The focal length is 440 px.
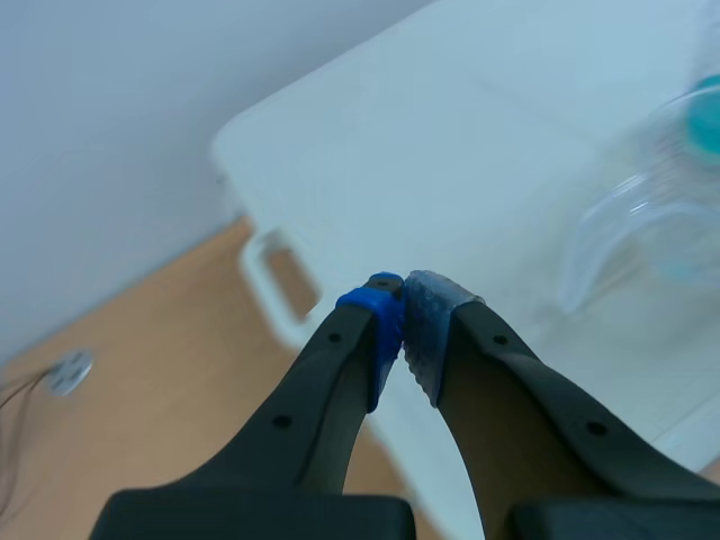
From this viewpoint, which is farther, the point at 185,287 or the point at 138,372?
the point at 185,287

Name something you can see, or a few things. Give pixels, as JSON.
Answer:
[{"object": "clear beaker", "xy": [653, 225]}]

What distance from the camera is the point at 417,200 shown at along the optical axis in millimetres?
378

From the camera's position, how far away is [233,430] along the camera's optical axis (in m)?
0.529

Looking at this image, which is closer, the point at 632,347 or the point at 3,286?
the point at 632,347

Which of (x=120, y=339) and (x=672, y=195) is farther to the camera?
(x=120, y=339)

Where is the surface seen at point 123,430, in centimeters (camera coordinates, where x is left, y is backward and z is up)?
(31.1, -56.7, -19.6)

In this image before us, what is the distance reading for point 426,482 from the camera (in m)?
0.244

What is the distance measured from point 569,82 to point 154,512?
484 mm

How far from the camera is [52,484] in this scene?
1.796 ft

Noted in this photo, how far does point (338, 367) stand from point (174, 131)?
65.5 cm

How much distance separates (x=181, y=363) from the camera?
23.86 inches

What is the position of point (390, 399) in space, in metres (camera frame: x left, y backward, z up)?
(-0.017, -0.277, -0.076)

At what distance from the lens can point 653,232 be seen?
30.1 centimetres

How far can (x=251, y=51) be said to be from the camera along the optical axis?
62.8cm

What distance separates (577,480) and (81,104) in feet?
2.208

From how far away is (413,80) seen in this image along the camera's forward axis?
1.598ft

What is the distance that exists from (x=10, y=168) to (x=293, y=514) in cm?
68.7
